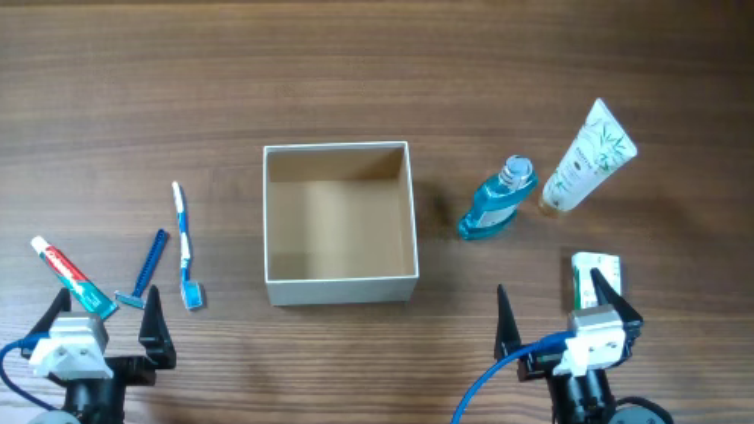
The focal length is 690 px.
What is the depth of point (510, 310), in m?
0.716
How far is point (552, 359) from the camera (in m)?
0.680
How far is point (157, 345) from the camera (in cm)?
70.0
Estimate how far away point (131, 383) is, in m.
0.731
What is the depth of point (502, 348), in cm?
69.2
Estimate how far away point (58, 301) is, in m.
0.735
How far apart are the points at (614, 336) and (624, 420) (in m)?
0.146
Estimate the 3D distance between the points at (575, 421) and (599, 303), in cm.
13.7
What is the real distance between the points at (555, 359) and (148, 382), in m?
0.414
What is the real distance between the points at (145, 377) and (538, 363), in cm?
39.5
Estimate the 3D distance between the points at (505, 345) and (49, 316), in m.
0.467
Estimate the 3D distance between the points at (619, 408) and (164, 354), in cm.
43.0
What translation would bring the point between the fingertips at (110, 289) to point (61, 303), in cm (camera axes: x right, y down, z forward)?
-4.9, 1.4, -1.1
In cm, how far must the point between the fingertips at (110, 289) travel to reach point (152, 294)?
5.4
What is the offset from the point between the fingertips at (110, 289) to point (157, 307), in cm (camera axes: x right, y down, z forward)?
5.3, 1.9, -0.8
